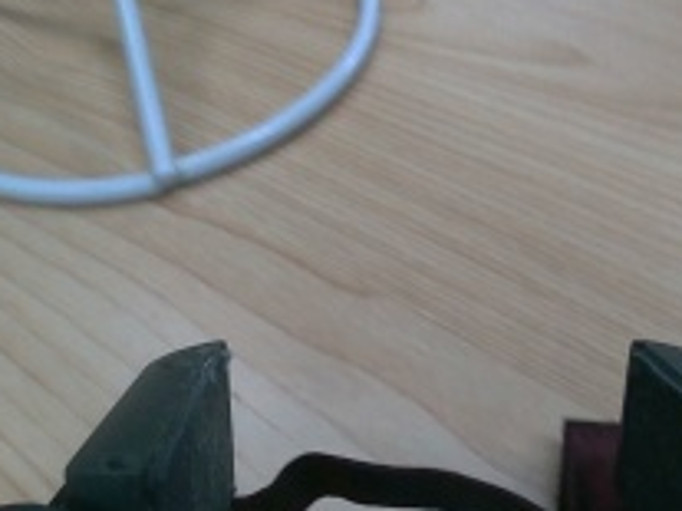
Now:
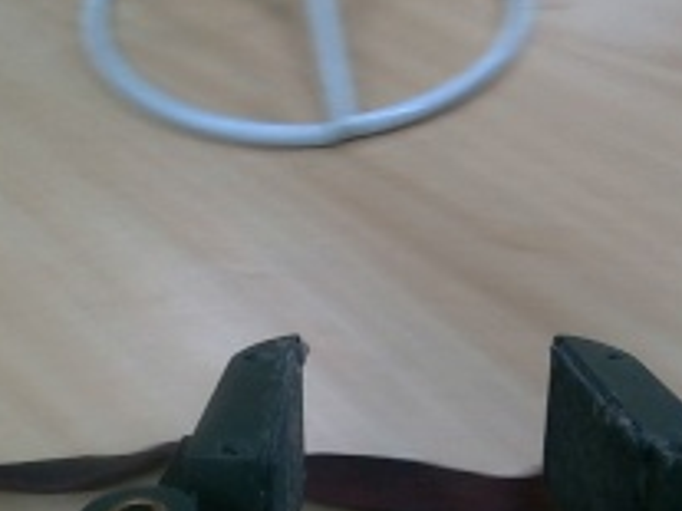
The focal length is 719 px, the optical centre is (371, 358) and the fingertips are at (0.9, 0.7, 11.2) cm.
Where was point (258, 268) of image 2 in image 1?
[70, 352]
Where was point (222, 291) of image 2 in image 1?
[27, 386]
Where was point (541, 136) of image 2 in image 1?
[394, 157]
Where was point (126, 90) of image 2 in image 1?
out of view
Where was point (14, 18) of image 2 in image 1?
out of view
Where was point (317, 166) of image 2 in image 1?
[140, 223]
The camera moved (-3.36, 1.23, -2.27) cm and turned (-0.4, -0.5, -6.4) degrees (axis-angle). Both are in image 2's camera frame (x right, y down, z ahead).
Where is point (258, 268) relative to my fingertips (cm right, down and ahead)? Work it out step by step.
Match in image 1: (70, 352)
Lens distortion: small
Corrected for the turn = (70, 352) rotated by (0.4, 0.5, 6.4) degrees = (80, 314)
Parallax in x = 80 - 258 = -178 px
Pixels from centre = 80 - 371 = -291 px
Depth = (focal length * move right - pixels from centre * move ahead) / parallax = (719 * (-3.36) - (-291) * (-2.27)) / (-178) = (-2415.84 - 660.57) / (-178) = -3076.41 / (-178) = 17.3 cm
Right of the camera = (x - centre x) * depth / focal length = (258 - 371) * 17.3 / 719 = -2.7 cm
Down from the camera = (y - centre y) * depth / focal length = (268 - 358) * 17.3 / 719 = -2.2 cm
From the fingertips = (right, down, depth) - fingertips = (-2.7, -2.2, 17.3) - (0.9, 0.7, 11.2) = (-3.6, -2.9, 6.1) cm
Between the fingers? no
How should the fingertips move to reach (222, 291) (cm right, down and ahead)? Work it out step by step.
Match in image 1: (27, 386)
Lens distortion: small
Corrected for the turn = (27, 386) rotated by (0.4, 0.5, 6.4) degrees = (34, 343)
Parallax in x = 34 - 222 = -188 px
Pixels from centre = 34 - 371 = -337 px
Depth = (focal length * move right - pixels from centre * move ahead) / parallax = (719 * (-3.36) - (-337) * (-2.27)) / (-188) = (-2415.84 - 764.99) / (-188) = -3180.83 / (-188) = 16.9 cm
Right of the camera = (x - centre x) * depth / focal length = (222 - 371) * 16.9 / 719 = -3.5 cm
Down from the camera = (y - centre y) * depth / focal length = (291 - 358) * 16.9 / 719 = -1.6 cm
From the fingertips = (right, down, depth) - fingertips = (-3.5, -1.6, 16.9) - (0.9, 0.7, 11.2) = (-4.4, -2.3, 5.7) cm
Between the fingers? no
